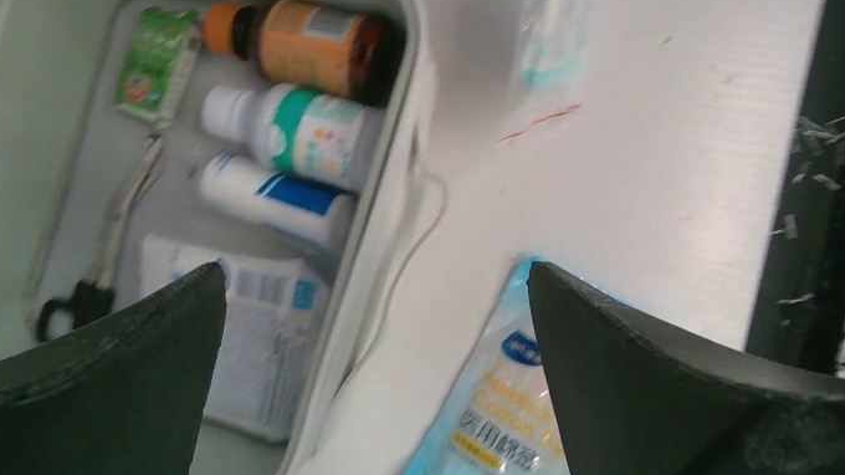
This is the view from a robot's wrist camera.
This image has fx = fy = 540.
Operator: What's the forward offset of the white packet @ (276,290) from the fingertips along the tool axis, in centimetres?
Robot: 7.1 centimetres.
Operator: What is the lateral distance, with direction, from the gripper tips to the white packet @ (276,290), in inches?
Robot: 2.2 inches to the left, roughly.
